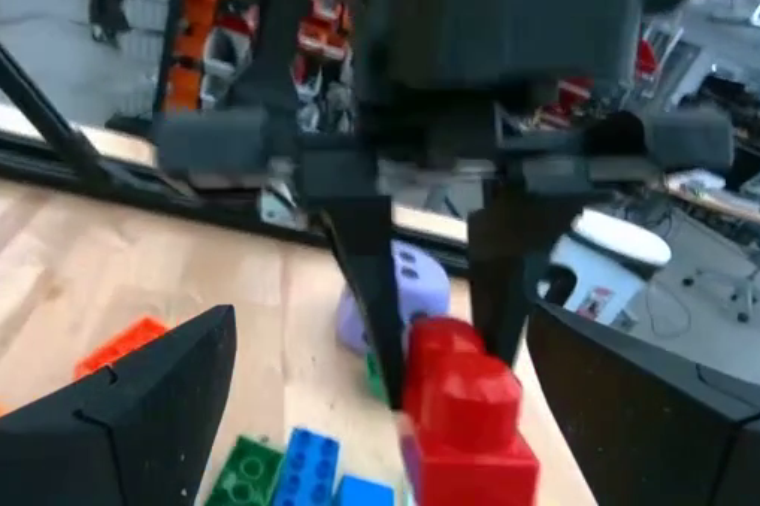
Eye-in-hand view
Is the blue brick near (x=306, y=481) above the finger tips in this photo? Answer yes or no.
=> No.
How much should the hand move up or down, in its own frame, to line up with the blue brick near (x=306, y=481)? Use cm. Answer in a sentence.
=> For the arm to point straight at the blue brick near (x=306, y=481), its up/down shift in the gripper frame is 16.7 centimetres down.
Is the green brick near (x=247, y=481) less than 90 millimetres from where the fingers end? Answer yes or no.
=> No.
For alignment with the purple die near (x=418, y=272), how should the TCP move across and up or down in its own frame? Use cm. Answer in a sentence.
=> Aligning the claw with the purple die near (x=418, y=272) in the gripper's own frame takes 6.1 centimetres right and 11.5 centimetres down.
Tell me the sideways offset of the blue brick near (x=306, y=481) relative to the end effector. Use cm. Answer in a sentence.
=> The sideways correction needed to align the end effector with the blue brick near (x=306, y=481) is 2.6 centimetres left.
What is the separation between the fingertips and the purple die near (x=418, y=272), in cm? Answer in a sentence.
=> The straight-line distance between the gripper tips and the purple die near (x=418, y=272) is 30.9 centimetres.
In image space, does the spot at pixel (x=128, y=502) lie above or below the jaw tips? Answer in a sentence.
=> The spot at pixel (x=128, y=502) appears below the jaw tips in the photo.
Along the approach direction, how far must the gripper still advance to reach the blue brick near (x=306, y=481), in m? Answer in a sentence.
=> The fingertips would come level with the blue brick near (x=306, y=481) after a forward move of 0.110 metres.
